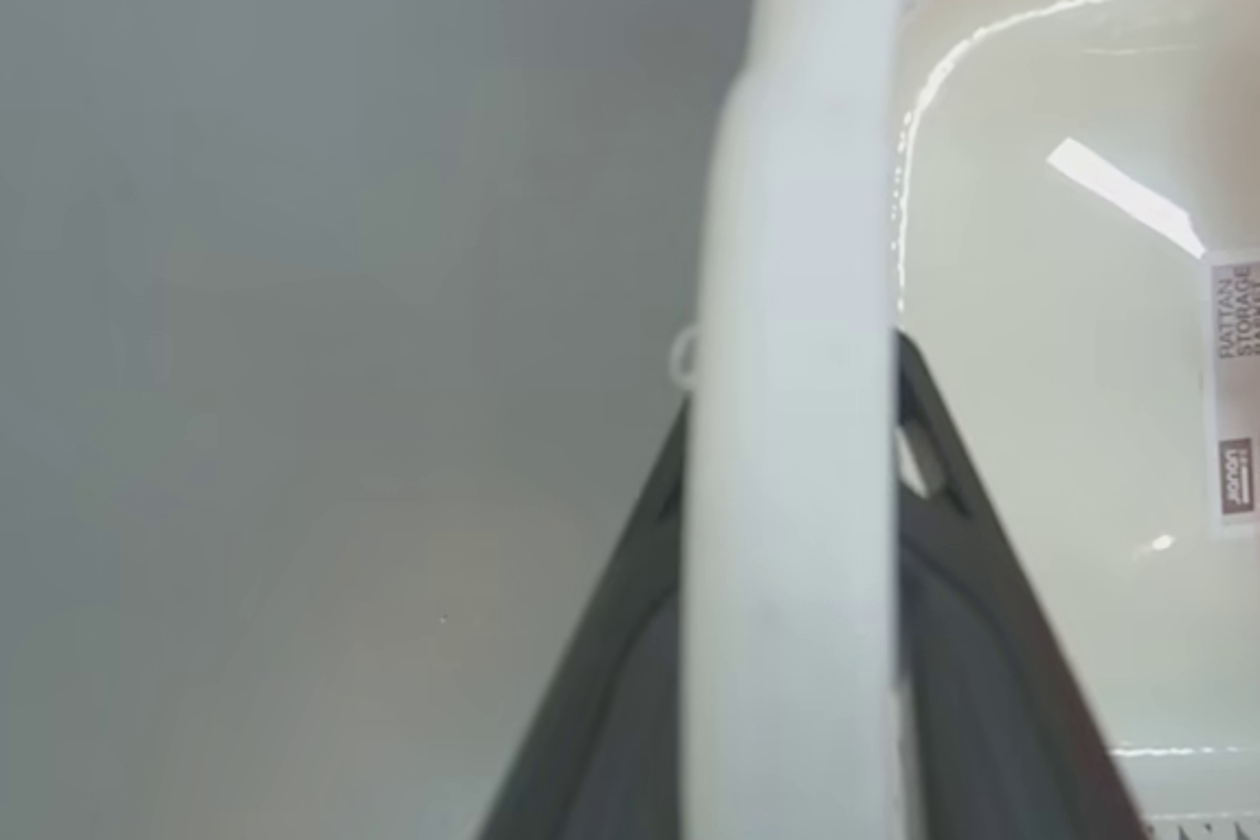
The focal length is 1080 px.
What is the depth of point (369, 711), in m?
0.21
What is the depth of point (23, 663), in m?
0.21
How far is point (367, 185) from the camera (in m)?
0.20
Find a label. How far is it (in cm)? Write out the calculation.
Location: (1252, 345)
Edges: (1243, 252), (1259, 528)
Apparent span = sqrt((1259 - 1243)^2 + (528 - 252)^2) = 276 px
True span ≈ 5.0 cm
Depth = focal length * true span / apparent span = 1080 * 5.0 / 276 = 19.6 cm
